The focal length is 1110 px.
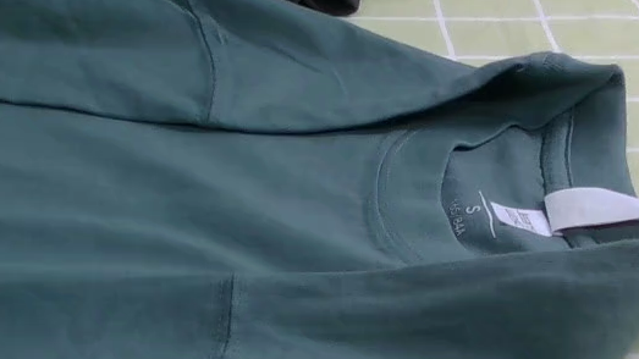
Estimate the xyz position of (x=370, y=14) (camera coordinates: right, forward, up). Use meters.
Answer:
(0.026, 0.567, 0.084)

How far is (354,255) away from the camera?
0.384 m

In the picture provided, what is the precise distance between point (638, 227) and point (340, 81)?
5.54 inches

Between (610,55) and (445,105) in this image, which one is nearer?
(445,105)

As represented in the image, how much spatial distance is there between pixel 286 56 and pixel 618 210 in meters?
0.162

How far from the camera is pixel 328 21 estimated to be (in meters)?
0.507

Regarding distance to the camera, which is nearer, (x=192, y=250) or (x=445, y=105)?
(x=192, y=250)

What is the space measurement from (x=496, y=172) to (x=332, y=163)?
6.3cm

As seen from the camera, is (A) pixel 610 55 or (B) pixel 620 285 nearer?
(B) pixel 620 285

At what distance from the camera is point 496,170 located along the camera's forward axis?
43.8cm

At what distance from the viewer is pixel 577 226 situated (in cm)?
41.0

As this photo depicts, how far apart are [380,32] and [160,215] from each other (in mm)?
193

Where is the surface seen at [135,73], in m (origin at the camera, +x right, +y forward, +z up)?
(-0.081, 0.480, 0.046)

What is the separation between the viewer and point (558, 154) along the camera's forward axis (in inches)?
17.54

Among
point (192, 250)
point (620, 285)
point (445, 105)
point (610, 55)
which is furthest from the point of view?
point (610, 55)

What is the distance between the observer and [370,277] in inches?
13.71

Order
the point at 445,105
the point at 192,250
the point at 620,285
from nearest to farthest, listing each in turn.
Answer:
the point at 620,285, the point at 192,250, the point at 445,105

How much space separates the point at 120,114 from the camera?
456 mm

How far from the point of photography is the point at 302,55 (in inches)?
19.68

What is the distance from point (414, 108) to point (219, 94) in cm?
8.2

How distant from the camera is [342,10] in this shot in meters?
0.575

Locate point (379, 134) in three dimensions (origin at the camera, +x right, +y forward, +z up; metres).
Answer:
(0.024, 0.454, 0.018)

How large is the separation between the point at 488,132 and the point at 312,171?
0.255ft
